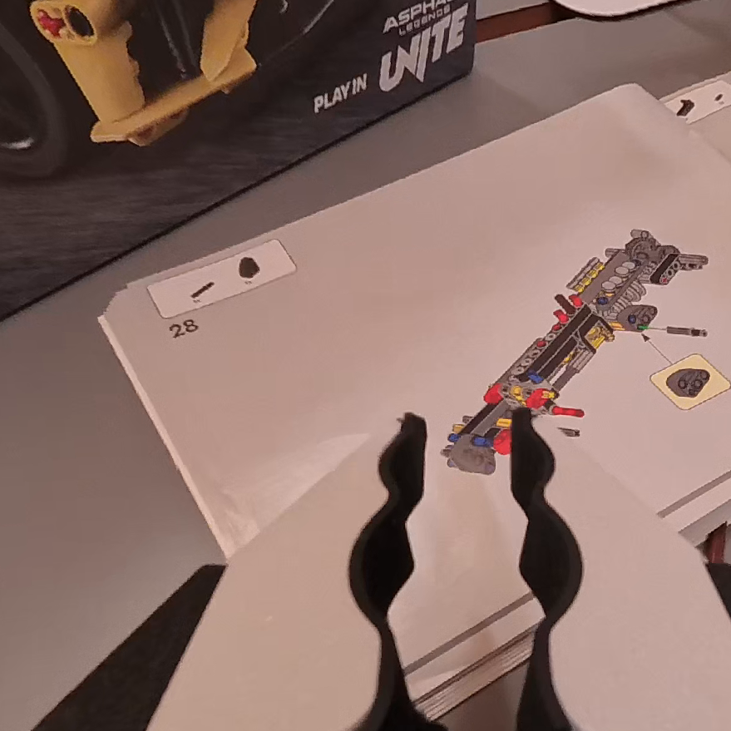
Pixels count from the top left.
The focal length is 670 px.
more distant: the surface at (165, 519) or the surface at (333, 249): the surface at (333, 249)
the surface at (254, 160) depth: 31.3 centimetres
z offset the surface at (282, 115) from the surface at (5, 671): 12.0 centimetres
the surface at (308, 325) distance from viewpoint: 26.5 centimetres
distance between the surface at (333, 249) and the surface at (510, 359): 8.9 centimetres
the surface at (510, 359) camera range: 24.5 centimetres
